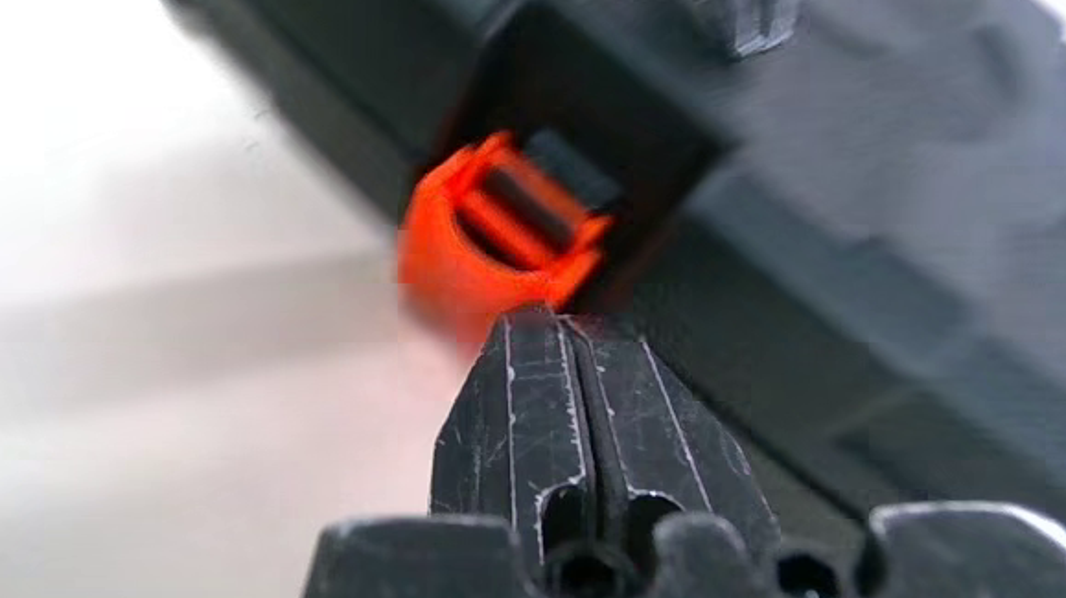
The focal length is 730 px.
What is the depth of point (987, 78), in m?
0.145
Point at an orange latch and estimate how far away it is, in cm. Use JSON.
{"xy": [498, 240], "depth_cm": 12.3}
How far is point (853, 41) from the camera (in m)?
0.132
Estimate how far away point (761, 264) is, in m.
0.096
